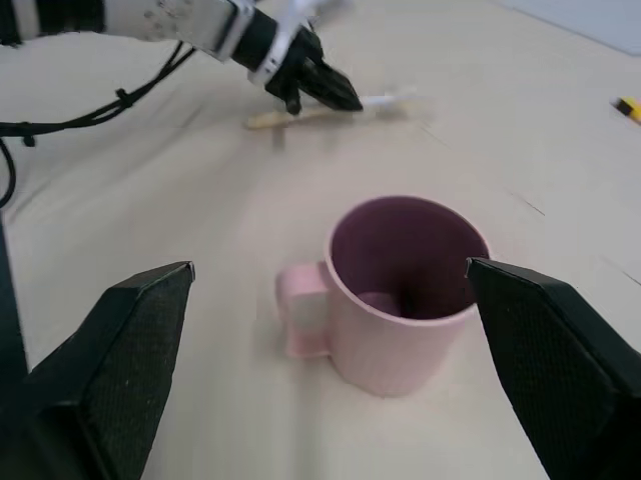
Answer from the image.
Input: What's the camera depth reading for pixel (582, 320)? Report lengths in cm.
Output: 6.6 cm
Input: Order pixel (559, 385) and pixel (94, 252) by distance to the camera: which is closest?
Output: pixel (559, 385)
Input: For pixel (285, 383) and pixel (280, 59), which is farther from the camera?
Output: pixel (280, 59)
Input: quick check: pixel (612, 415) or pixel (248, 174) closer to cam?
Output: pixel (612, 415)
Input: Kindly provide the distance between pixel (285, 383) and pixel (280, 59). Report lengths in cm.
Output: 26.6 cm
